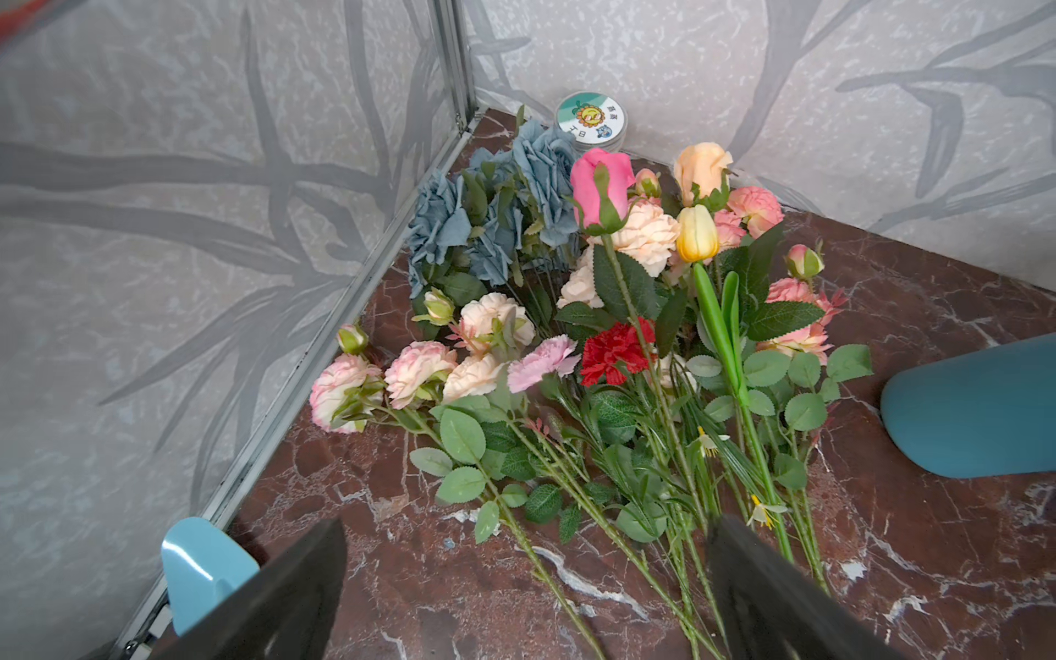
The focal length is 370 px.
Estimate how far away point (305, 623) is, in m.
0.081
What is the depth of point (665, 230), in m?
0.304
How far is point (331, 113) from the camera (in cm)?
38.4
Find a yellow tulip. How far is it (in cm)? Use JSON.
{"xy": [698, 235], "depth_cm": 30.4}
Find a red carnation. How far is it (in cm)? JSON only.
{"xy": [610, 349], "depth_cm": 29.0}
